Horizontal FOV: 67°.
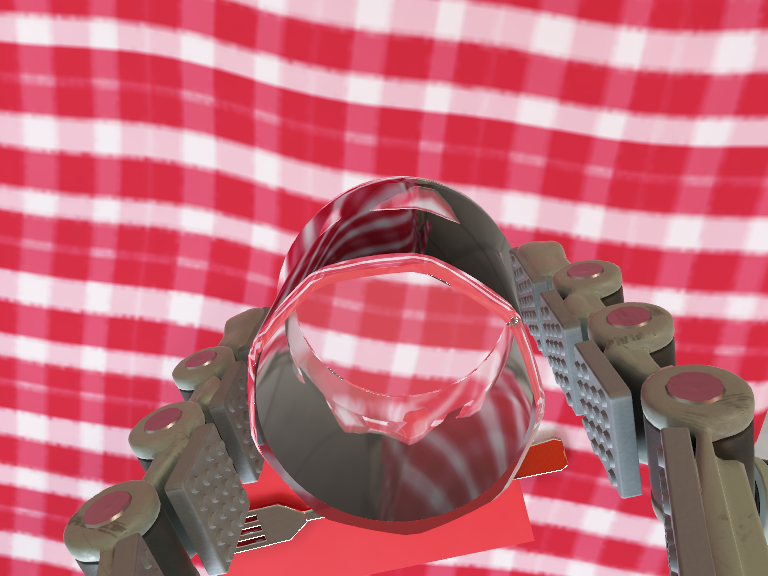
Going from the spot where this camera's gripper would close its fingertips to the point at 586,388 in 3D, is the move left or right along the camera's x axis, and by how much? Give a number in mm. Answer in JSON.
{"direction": "right", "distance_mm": 32}

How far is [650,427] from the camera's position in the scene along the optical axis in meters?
0.087

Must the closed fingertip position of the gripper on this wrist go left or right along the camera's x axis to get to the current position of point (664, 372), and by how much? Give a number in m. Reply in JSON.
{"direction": "right", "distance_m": 0.040}

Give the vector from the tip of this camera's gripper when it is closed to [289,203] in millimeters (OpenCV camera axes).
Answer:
(-47, -52, 116)

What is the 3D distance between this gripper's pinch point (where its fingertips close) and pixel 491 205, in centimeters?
13.0

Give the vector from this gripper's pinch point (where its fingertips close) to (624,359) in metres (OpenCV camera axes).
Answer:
(0.037, -0.001, -0.051)

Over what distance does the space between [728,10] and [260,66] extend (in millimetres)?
196

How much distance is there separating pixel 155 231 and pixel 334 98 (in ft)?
0.341

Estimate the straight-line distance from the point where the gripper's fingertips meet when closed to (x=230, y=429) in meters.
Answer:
0.048

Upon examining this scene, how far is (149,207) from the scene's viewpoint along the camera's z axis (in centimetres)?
26.9

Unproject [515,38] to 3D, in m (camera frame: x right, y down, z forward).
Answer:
(0.055, -0.105, 0.244)

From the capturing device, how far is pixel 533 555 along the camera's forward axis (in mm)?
301

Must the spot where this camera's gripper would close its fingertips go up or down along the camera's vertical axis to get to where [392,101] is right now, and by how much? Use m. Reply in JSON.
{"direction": "up", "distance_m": 0.095}

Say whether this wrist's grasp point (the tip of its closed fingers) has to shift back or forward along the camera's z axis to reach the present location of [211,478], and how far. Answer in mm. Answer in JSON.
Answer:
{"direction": "back", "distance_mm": 42}

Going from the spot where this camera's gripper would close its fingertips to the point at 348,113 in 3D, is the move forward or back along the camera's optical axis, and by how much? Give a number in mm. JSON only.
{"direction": "forward", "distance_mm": 105}

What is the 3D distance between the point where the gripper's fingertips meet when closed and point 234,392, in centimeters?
4.4

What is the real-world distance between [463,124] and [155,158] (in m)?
0.140

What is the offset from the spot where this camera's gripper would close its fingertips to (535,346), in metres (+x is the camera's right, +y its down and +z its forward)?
(0.068, 0.014, 0.126)

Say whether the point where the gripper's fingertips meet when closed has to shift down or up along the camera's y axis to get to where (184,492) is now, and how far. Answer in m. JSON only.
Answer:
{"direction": "down", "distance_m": 0.022}

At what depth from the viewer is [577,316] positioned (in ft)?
0.377
